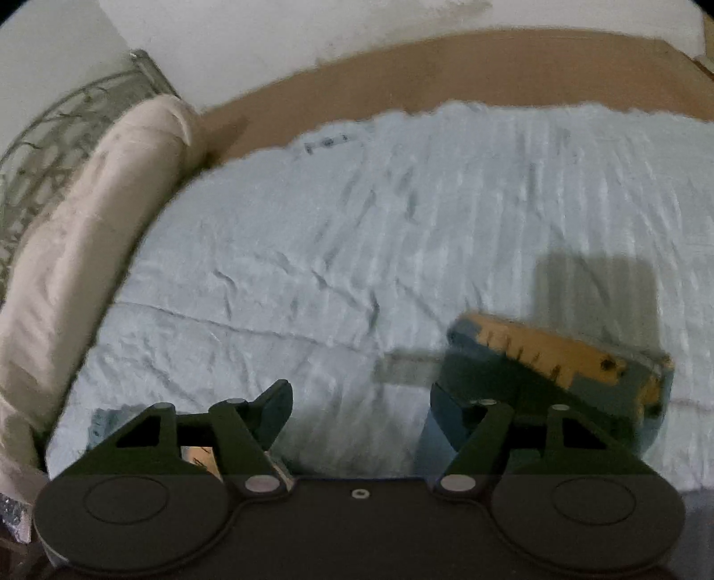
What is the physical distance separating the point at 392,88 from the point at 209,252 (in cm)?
54.0

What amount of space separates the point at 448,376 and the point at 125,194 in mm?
702

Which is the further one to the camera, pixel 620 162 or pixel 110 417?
pixel 110 417

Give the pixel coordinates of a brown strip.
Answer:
(446,72)

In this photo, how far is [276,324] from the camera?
28.1 centimetres

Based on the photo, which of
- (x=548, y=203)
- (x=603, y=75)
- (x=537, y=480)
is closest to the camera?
(x=537, y=480)

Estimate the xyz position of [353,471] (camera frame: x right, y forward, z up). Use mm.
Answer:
(-5, 184, -98)

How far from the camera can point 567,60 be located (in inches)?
18.03

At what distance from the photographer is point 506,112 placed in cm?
28.6

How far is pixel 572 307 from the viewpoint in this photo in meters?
0.170

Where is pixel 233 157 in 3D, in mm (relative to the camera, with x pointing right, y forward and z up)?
(-331, 752, 387)

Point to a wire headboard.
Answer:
(40, 148)

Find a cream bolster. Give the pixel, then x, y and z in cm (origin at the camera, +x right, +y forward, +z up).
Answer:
(88,222), at (-52.5, 46.6, 16.4)

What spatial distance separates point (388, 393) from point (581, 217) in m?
0.184

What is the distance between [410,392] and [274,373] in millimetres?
112

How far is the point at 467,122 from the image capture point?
0.999 feet

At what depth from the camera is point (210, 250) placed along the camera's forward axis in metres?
0.405

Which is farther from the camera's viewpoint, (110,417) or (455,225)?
(110,417)

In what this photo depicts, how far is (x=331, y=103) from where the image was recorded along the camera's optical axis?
0.694 meters

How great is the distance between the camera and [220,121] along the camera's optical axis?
111.2 centimetres
